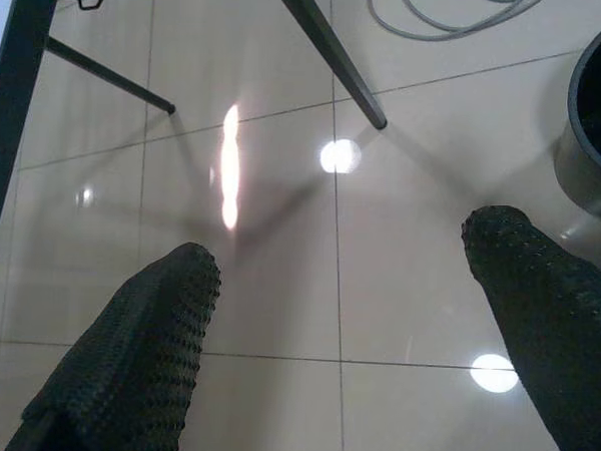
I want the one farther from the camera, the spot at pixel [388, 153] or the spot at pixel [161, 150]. the spot at pixel [161, 150]
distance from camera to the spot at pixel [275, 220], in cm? 92.0 centimetres
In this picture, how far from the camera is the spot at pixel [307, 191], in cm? 90.1 centimetres
